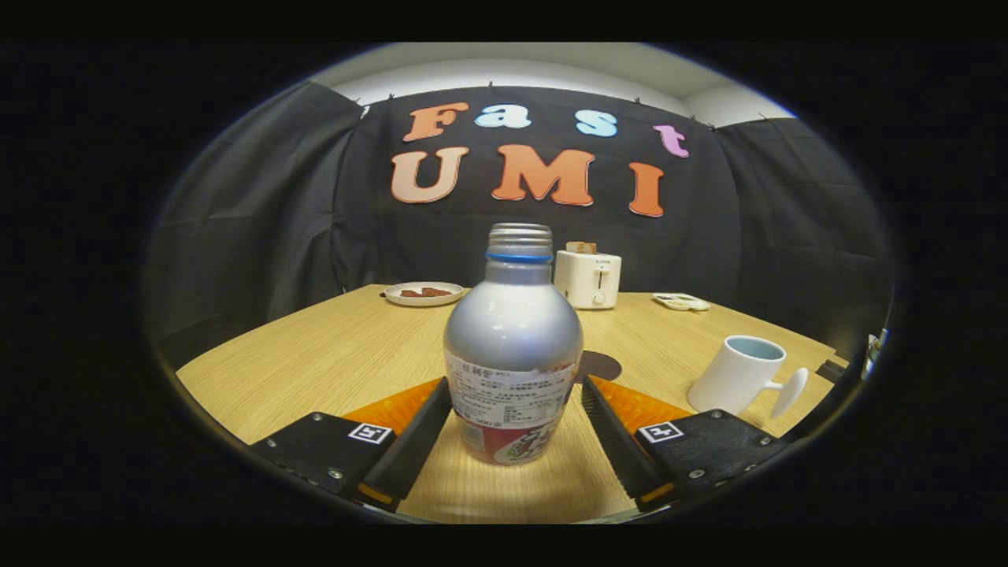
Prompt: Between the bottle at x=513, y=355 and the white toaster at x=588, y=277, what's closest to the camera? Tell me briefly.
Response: It's the bottle.

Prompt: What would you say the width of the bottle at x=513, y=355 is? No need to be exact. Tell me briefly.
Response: It measures about 6 cm.

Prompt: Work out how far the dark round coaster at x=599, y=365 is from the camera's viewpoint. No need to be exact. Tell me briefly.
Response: It's roughly 28 cm from the lens.

